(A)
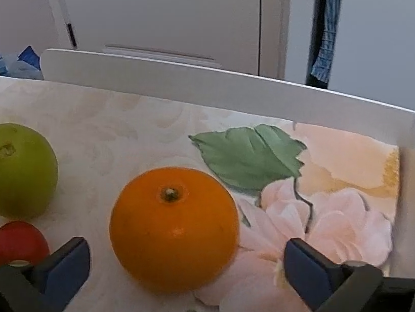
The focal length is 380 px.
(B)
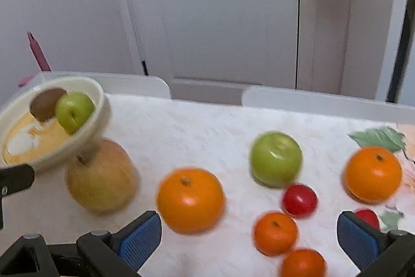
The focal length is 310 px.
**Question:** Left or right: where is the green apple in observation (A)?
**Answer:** Left

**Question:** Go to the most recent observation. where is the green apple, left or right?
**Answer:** Right

